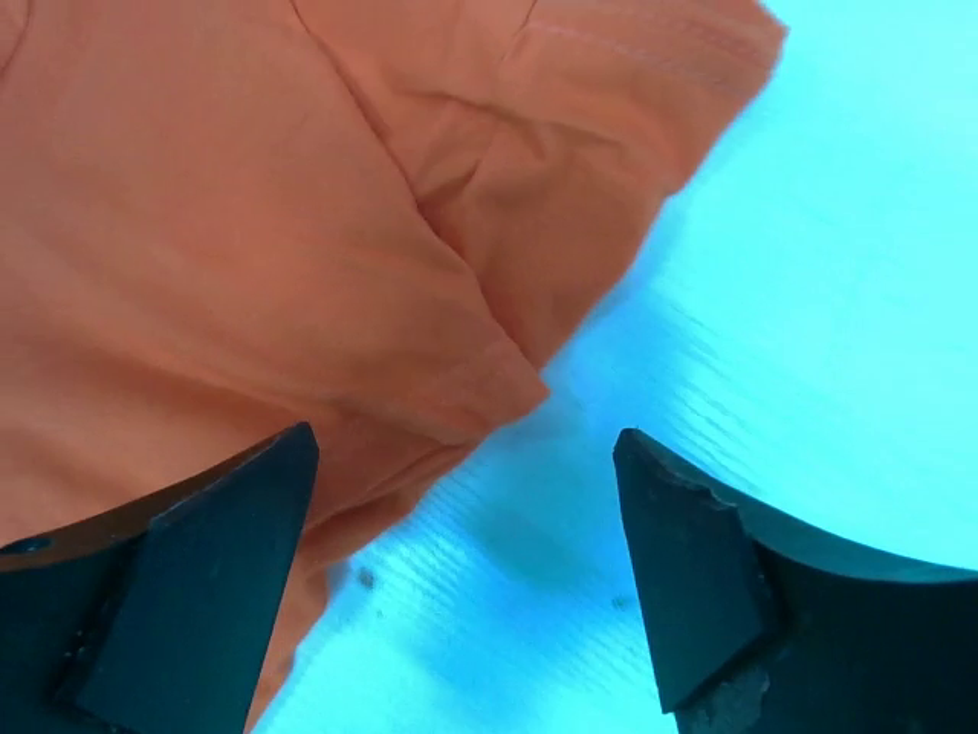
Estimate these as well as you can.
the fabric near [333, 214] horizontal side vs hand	left
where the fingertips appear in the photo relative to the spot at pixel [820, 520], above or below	above
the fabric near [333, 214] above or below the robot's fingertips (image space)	above
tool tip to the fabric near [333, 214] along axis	0.057 m
